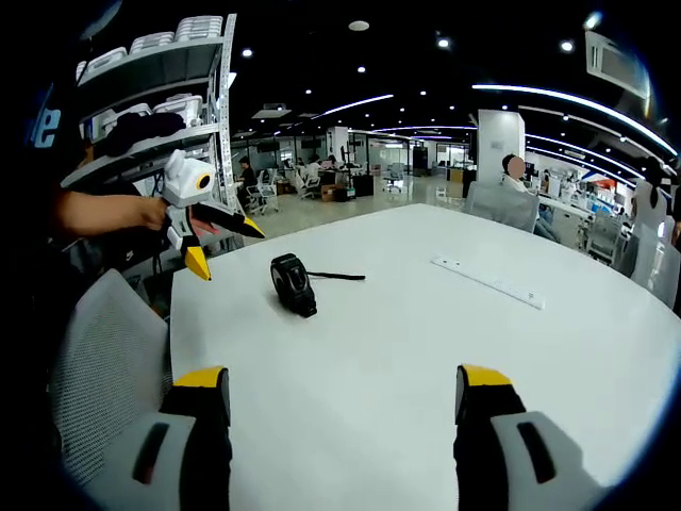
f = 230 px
Distance from camera: which is greater, the tape measure seen at x=293, y=283 or pixel x=194, y=260?
Answer:
tape measure seen at x=293, y=283
Distance from camera: which is greater, pixel x=376, y=227 or pixel x=364, y=349?
Answer:
pixel x=376, y=227
Distance from camera: which is greater, pixel x=375, y=290 or pixel x=260, y=115?
Answer:
pixel x=260, y=115
Distance from camera: which is greater, pixel x=511, y=300 or pixel x=455, y=235?
Answer:
pixel x=455, y=235
Give me the direct distance from the tape measure seen at x=293, y=283 to pixel x=511, y=300. Measure in centimetres. Digits only.
Answer:
42.4
